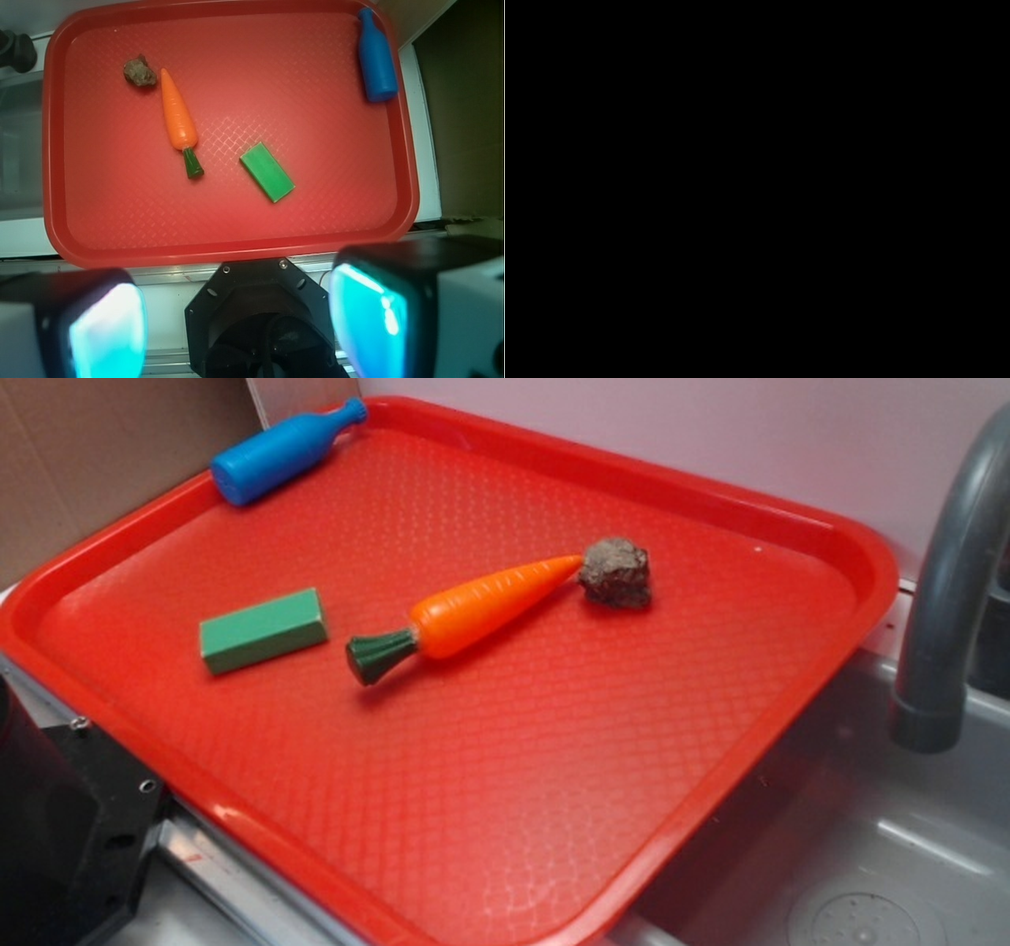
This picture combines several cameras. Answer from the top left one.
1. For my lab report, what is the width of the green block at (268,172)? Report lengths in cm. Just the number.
3
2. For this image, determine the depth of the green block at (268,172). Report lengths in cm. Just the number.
28
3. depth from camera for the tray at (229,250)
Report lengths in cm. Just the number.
27
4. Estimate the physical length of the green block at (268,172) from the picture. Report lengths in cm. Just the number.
6
